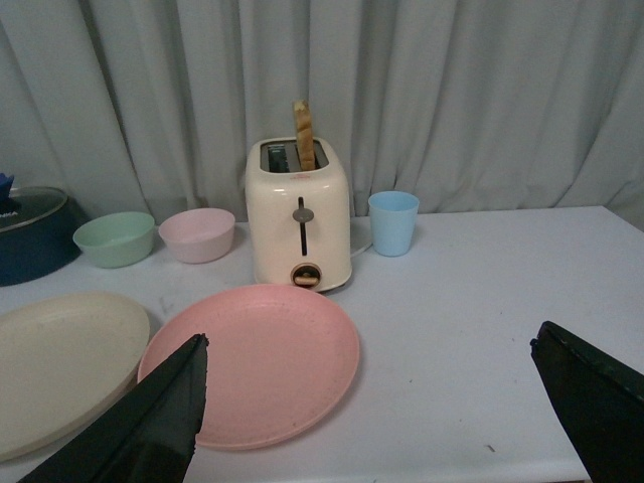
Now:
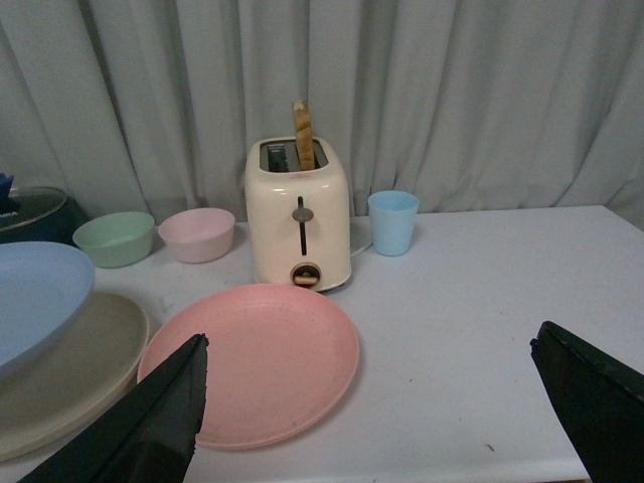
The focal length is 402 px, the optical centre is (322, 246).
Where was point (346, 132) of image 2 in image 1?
[347, 132]
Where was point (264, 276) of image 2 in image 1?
[264, 276]
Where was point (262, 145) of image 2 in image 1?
[262, 145]
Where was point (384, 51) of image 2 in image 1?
[385, 52]
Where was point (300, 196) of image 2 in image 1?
[300, 197]
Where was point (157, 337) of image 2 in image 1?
[157, 337]
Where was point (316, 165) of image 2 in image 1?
[316, 165]
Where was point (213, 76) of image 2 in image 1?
[214, 77]
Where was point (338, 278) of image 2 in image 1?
[339, 278]
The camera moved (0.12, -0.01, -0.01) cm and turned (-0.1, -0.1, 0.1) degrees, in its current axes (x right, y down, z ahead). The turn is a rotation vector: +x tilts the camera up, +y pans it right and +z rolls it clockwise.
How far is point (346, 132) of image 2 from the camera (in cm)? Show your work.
In image 1: (347, 132)
Lens distortion: small
With the camera's turn undone = (347, 132) rotated by (0.1, 0.1, -0.1) degrees = (348, 131)
Disparity in x = 348 − 346 = 2 px, too small to triangulate
Depth by eye ≈ 63.7 cm
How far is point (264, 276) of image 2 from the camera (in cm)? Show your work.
In image 1: (264, 276)
Lens distortion: small
With the camera's turn undone = (264, 276) rotated by (0.1, 0.1, -0.1) degrees = (265, 275)
Disparity in x = 265 − 264 = 1 px, too small to triangulate
Depth by eye ≈ 53.7 cm
